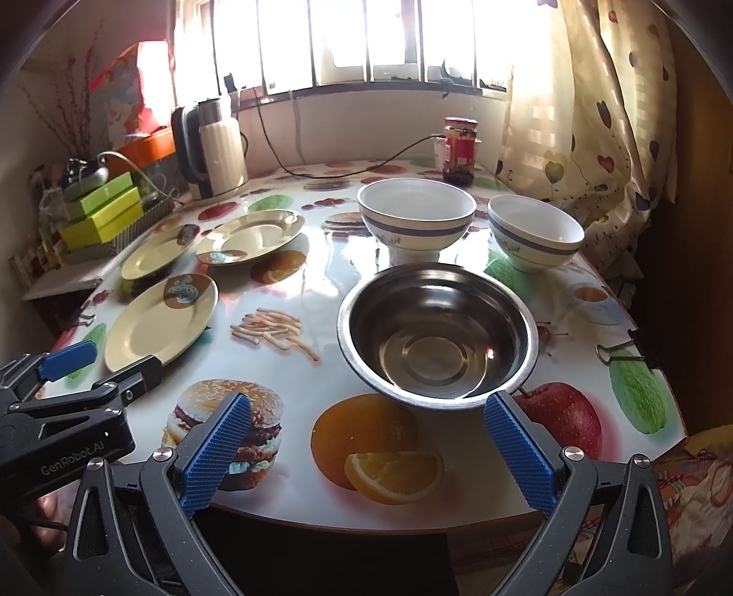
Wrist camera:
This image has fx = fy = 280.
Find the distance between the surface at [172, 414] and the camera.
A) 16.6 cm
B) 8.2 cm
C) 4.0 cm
A)
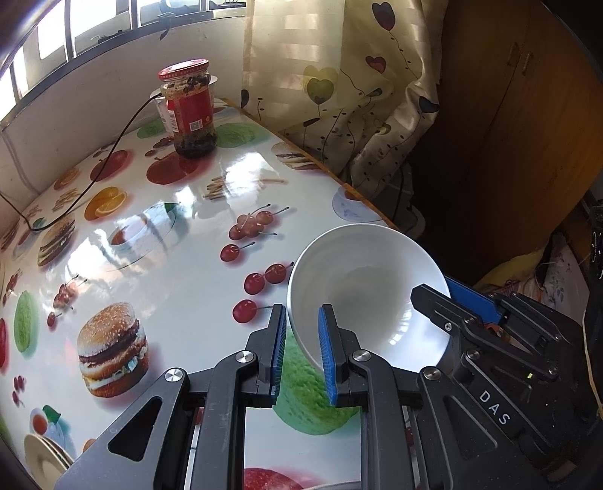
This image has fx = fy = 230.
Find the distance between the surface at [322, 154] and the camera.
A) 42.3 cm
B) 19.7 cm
A)
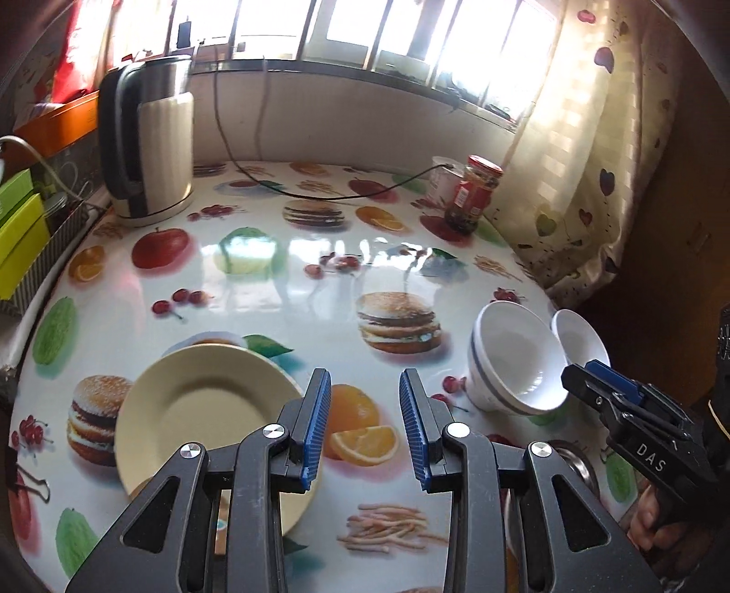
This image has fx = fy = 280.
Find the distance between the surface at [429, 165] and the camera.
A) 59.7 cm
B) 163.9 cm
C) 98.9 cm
A)
